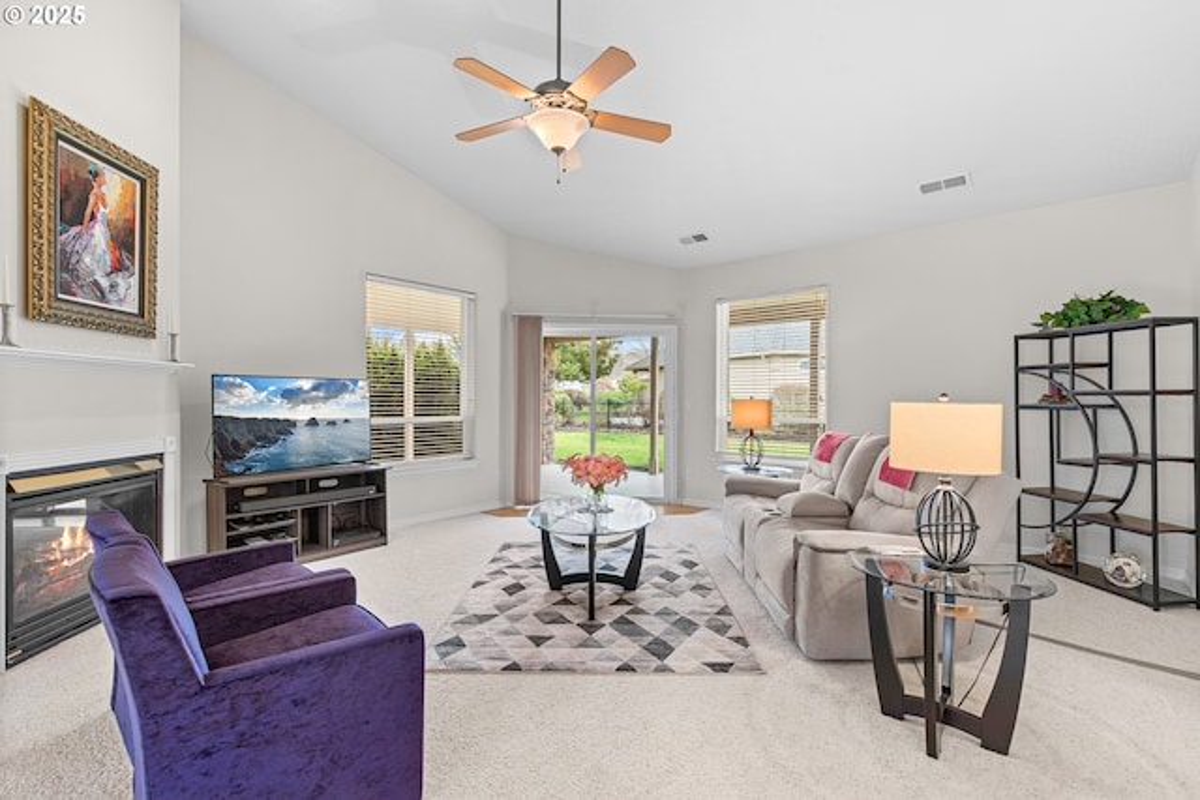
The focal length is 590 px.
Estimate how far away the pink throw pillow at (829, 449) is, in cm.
423.0
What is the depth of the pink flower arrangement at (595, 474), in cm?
354.3
